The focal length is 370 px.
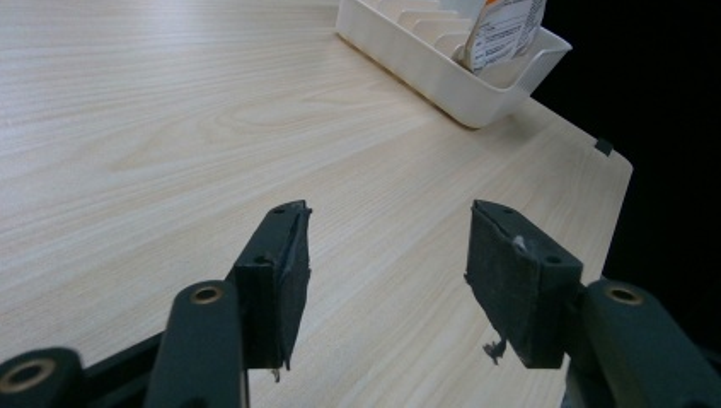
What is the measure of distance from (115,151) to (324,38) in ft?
0.96

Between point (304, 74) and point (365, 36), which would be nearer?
point (304, 74)

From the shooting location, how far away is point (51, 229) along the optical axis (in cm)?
16.2

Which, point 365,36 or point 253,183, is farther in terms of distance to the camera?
point 365,36

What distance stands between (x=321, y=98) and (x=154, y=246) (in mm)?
201

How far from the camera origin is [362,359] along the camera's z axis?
0.560 ft

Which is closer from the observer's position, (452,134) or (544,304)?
(544,304)

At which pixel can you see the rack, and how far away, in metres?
(425,57), 0.369 metres

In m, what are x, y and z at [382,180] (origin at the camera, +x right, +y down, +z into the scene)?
(0.016, -0.018, 0.272)

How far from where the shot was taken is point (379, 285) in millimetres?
204

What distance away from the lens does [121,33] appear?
289 millimetres

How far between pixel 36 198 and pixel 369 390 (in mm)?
175

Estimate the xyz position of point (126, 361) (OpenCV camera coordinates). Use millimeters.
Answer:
(-38, 26, 60)

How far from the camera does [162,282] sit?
0.16 meters

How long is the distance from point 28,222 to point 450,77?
1.093 ft

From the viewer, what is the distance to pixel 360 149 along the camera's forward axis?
0.29 m

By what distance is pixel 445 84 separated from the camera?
1.204 ft

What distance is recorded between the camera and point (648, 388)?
0.05 metres
